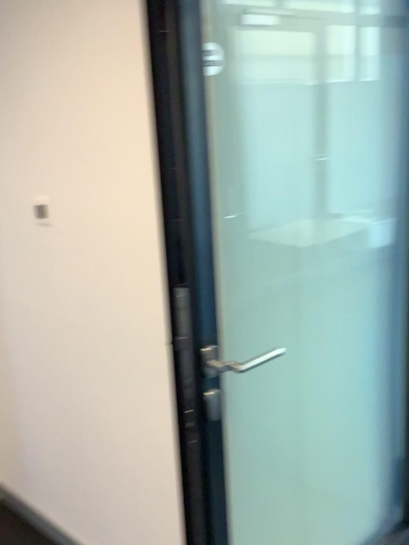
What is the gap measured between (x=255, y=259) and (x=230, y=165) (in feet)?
0.81

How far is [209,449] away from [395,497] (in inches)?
45.2

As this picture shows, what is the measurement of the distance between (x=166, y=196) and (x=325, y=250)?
0.66 m

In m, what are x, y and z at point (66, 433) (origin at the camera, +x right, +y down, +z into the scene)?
(-0.47, 0.55, 2.25)

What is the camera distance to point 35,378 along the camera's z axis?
91.7 inches

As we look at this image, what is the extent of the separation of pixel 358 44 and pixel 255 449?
44.0 inches

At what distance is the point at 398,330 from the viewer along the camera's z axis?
2.11m

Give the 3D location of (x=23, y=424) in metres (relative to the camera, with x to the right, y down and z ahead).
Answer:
(-0.69, 0.58, 2.50)

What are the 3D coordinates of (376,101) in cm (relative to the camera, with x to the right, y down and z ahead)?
(49, -49, 184)

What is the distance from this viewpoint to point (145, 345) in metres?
1.77

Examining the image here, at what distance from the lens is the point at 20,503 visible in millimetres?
2680

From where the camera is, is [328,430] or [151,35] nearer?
[151,35]

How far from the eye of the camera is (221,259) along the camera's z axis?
1490mm

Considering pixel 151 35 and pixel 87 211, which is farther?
pixel 87 211

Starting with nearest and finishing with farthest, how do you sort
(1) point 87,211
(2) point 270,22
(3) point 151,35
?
(3) point 151,35 < (2) point 270,22 < (1) point 87,211

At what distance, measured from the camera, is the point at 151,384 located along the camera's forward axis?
180 cm

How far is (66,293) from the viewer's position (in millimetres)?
2024

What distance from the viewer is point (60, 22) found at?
1.72m

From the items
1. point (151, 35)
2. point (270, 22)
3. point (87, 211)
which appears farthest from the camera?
point (87, 211)

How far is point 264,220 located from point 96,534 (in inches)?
51.7

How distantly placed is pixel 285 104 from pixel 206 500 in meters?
0.94

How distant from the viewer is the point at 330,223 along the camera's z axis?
1.78 meters
